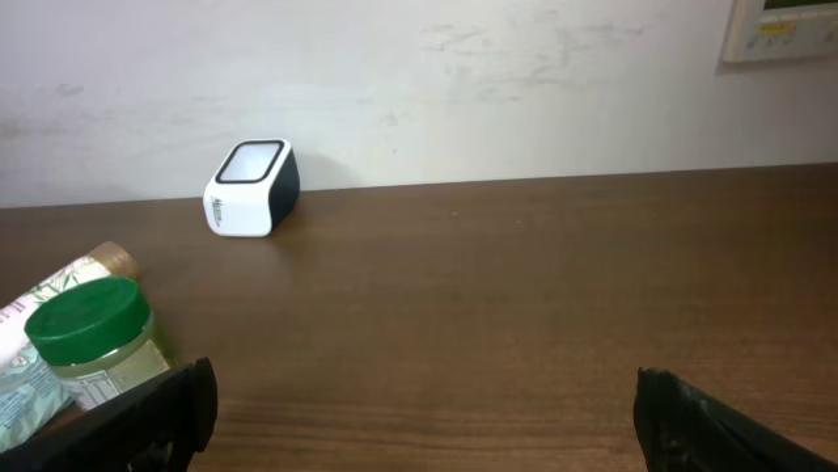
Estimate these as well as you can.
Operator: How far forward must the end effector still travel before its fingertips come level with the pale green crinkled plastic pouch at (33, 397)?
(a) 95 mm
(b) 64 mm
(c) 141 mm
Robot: c
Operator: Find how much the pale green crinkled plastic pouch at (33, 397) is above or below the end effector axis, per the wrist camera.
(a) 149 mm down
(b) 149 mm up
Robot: a
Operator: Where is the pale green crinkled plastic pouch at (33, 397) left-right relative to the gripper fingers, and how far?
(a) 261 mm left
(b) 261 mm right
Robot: a
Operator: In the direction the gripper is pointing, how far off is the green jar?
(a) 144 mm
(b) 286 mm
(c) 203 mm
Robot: a
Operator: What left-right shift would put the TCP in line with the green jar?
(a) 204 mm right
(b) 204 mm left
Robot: b
